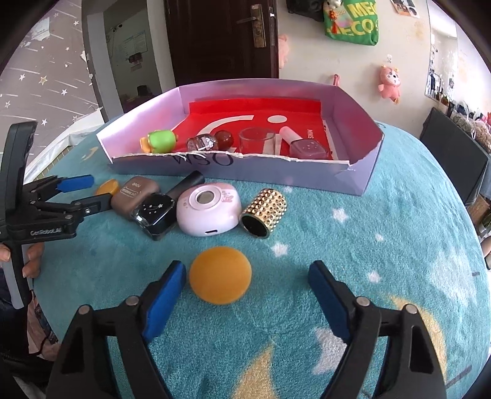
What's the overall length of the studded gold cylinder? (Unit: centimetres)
3.6
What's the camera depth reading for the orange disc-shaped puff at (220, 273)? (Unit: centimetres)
10.3
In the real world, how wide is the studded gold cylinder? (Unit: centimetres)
2.3
